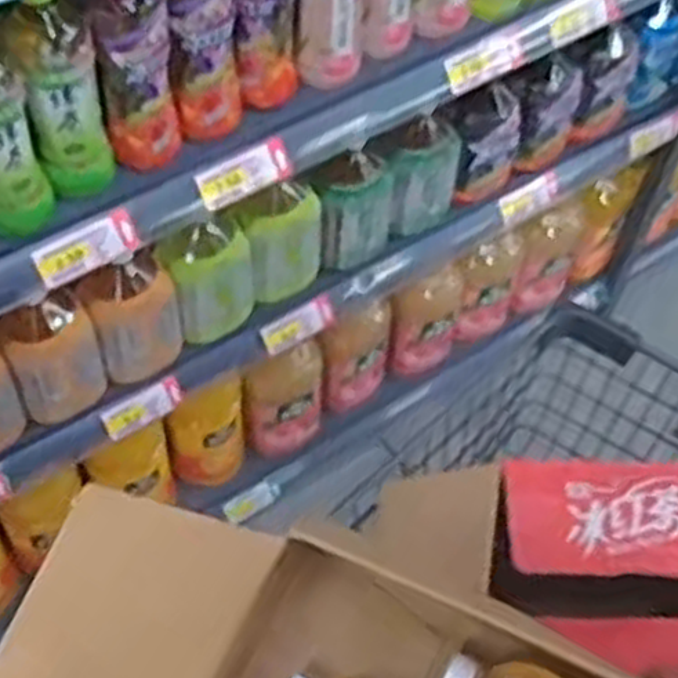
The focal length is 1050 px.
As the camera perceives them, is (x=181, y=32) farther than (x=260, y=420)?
No

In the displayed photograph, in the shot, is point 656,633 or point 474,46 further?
point 474,46

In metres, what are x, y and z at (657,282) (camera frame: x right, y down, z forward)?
(0.535, -0.095, 1.792)

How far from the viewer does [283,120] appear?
1.008m

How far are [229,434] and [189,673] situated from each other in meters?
0.812

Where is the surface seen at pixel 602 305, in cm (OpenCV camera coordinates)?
(42.7, -5.4, 172.5)

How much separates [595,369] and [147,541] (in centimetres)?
58.0

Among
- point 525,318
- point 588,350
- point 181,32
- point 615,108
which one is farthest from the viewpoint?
point 525,318

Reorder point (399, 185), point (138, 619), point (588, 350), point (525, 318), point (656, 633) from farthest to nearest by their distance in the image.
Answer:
1. point (525, 318)
2. point (399, 185)
3. point (588, 350)
4. point (656, 633)
5. point (138, 619)

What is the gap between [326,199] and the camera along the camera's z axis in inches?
45.30

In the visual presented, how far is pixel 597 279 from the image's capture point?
1700 millimetres

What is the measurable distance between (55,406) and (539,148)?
0.664 meters

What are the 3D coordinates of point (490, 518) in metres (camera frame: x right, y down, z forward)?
(0.112, 0.133, 0.783)

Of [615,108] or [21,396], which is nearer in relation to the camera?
[21,396]

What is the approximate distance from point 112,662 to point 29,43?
19.48 inches

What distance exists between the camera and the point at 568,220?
156.1 cm

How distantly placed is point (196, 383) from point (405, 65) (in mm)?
425

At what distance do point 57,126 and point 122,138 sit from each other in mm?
79

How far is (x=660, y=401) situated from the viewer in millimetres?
1035

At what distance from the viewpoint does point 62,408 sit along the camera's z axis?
112.3 cm

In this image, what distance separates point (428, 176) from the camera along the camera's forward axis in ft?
3.998

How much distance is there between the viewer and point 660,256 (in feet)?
5.846

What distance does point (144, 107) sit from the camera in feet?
2.963
